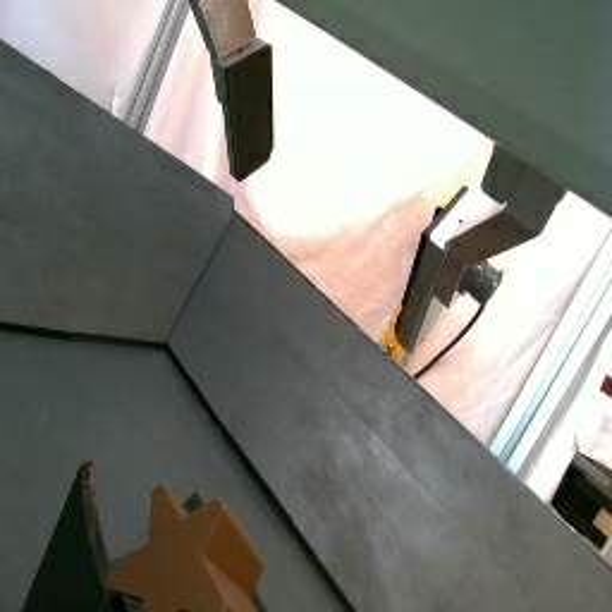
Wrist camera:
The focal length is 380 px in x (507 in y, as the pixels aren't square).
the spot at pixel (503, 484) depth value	0.39 m
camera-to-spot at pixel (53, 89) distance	0.39 m
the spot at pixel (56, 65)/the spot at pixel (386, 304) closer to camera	the spot at pixel (386, 304)
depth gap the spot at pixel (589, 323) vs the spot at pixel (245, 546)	0.25 m
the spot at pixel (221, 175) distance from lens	0.79 m
